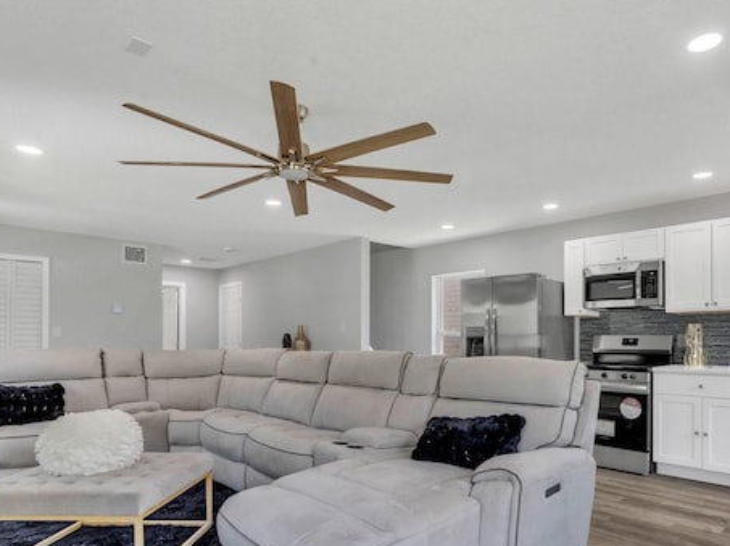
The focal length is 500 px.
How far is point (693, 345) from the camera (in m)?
4.332
